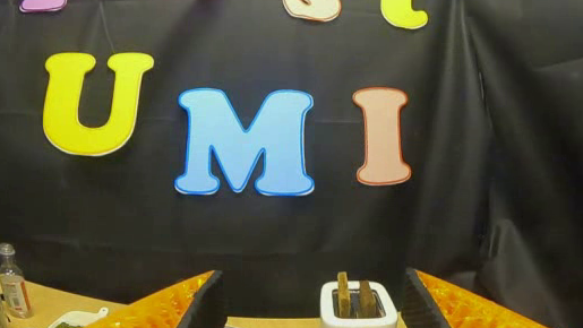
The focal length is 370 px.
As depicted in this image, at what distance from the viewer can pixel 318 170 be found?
3.256 ft

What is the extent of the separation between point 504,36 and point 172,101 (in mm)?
1007

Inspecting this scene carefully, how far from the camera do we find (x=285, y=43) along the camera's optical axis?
101.6 centimetres

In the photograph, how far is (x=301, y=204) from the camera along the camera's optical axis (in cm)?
97.9

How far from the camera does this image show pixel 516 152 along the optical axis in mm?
863

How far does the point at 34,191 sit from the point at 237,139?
0.64 meters

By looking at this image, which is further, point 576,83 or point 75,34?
point 75,34

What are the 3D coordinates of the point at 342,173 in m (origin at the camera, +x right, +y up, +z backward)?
(0.141, -0.032, -1.001)

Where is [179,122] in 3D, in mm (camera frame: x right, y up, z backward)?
(-306, 121, -949)

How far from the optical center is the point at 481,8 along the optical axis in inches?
39.40

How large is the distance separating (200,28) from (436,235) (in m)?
0.99

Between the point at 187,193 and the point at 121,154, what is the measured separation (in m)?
0.22

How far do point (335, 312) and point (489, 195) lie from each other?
68.6 cm

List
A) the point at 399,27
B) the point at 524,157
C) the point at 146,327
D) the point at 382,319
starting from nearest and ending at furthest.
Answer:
the point at 146,327 → the point at 382,319 → the point at 524,157 → the point at 399,27

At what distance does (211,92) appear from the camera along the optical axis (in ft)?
3.18

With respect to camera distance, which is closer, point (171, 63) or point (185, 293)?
point (185, 293)

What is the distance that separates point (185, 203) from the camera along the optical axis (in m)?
0.94

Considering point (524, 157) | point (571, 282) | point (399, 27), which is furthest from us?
point (399, 27)

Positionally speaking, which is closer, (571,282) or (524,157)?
(571,282)

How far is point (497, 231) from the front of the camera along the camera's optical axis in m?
0.90

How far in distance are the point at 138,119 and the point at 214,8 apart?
442mm

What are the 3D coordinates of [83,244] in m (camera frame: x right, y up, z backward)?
(-0.583, -0.273, -0.874)

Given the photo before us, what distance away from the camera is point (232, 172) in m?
0.96
